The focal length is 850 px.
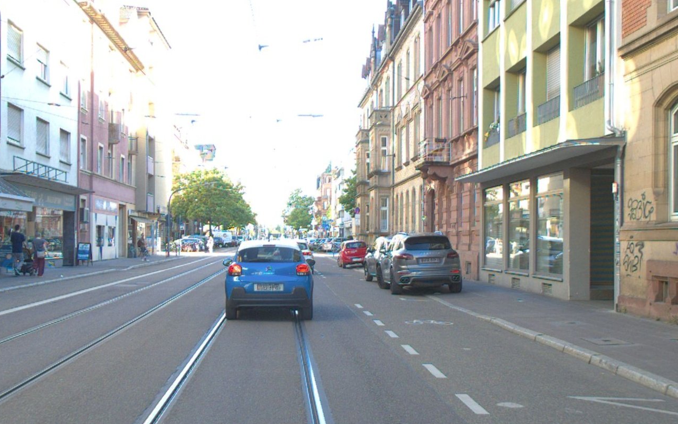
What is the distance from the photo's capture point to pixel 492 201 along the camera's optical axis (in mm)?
28999

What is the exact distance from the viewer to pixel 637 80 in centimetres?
1739

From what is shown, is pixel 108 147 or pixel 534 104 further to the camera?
pixel 108 147

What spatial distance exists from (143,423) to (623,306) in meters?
12.9

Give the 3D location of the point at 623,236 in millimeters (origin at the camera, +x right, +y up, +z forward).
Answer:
(5771, -482, 17569)

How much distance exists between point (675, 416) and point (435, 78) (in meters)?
32.5

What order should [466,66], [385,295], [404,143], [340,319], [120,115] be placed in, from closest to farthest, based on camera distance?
[340,319] < [385,295] < [466,66] < [404,143] < [120,115]

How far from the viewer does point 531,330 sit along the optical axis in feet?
46.8

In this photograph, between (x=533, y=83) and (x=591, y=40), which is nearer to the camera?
(x=591, y=40)

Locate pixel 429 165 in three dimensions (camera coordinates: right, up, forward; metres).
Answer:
(3.67, 1.79, 34.95)

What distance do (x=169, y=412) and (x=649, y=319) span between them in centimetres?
1084

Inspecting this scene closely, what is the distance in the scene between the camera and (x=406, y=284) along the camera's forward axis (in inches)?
967

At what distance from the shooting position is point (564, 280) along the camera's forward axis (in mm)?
21299

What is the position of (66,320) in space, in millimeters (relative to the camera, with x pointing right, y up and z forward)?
(-5184, -1953, 15916)

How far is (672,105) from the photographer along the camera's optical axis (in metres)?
16.3

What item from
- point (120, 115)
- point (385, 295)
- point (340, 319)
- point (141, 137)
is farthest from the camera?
point (141, 137)

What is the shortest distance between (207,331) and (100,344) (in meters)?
2.17

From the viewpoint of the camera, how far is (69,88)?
43.7m

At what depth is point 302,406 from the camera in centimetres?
789

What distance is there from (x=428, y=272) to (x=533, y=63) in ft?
20.4

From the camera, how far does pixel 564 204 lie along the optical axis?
21.3 metres

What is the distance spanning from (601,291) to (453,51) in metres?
16.7

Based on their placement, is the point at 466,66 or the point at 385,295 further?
the point at 466,66
